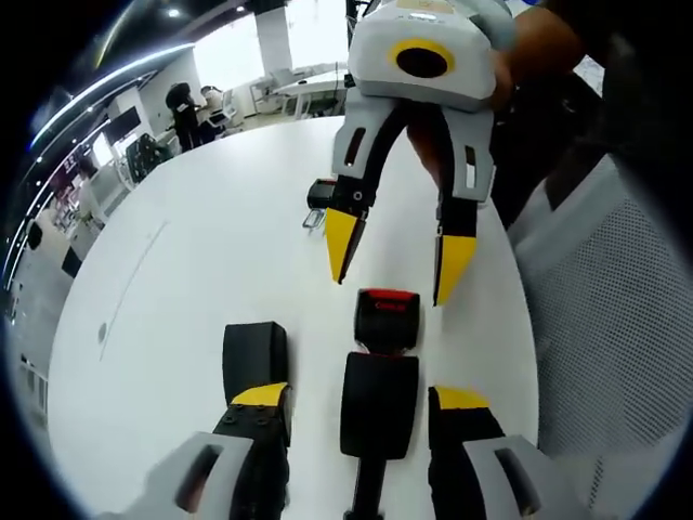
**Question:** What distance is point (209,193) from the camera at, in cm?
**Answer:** 35.1 cm

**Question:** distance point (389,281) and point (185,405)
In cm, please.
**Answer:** 23.9 cm

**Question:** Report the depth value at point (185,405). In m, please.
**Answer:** 0.149 m

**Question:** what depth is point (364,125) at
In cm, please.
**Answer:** 12.0 cm

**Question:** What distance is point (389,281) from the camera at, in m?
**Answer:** 0.214 m

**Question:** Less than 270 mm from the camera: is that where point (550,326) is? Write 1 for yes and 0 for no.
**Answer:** 1

